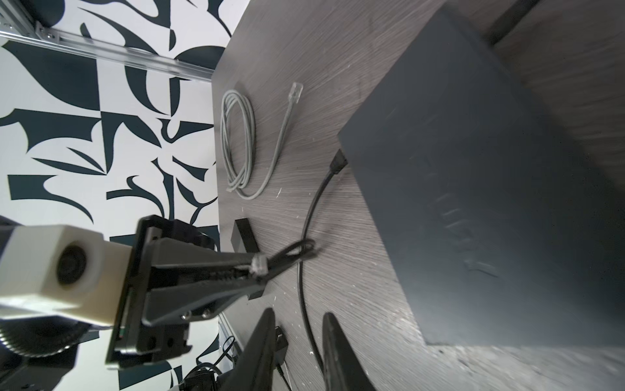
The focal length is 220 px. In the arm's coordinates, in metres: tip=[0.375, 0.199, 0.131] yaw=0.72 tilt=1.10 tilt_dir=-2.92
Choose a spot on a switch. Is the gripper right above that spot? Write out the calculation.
Switch: at (474, 176)
Where the gripper would land: (417, 278)
Gap right in the picture ≈ 0.029 m
Gap up in the picture ≈ 0.059 m
Picture right, in the arm's axes = (cos(yaw), sin(yaw)) = (cos(0.72), sin(0.72)) = (0.752, 0.659)
Picture up, in the arm's axes = (-sin(yaw), cos(yaw)) = (-0.659, 0.752)
Move = gap right · picture right + gap up · picture up = 0.029 · (0.752, 0.659) + 0.059 · (-0.659, 0.752) = (-0.017, 0.063) m
Target = tip + move = (0.375, 0.199) + (-0.017, 0.063) = (0.358, 0.262) m
Length of the move = √((-0.017)² + 0.063²) = 0.065 m
Lined up (within 0.02 m)? 0.065 ≥ 0.02, so no
